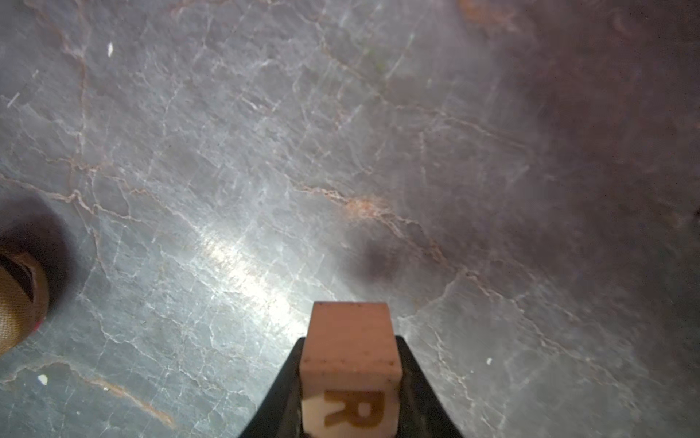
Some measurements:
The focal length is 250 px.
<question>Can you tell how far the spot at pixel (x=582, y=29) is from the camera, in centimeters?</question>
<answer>11.3</answer>
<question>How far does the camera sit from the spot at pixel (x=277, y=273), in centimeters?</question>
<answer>13.4</answer>
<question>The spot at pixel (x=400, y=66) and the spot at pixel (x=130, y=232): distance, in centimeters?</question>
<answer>16.2</answer>
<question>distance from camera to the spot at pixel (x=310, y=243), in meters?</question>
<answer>0.131</answer>
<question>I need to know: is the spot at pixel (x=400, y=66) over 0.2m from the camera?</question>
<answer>nope</answer>
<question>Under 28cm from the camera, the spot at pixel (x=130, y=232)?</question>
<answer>yep</answer>
